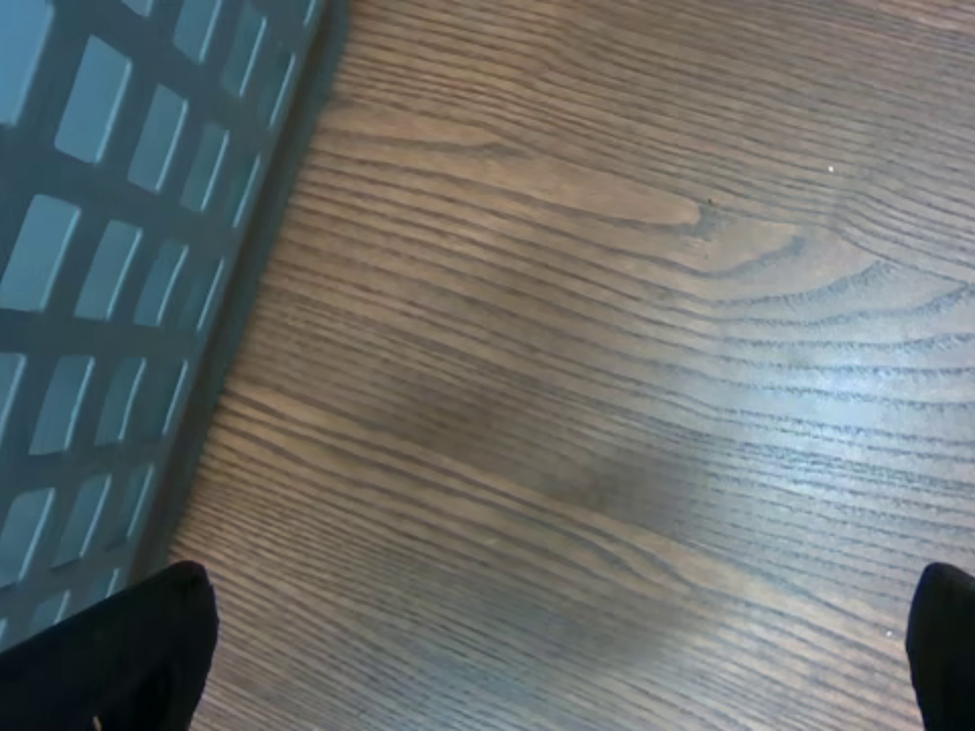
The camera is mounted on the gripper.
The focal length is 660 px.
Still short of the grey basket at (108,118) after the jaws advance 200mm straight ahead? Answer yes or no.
No
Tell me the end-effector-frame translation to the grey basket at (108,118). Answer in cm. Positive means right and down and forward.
-10.2, -5.7, 9.0
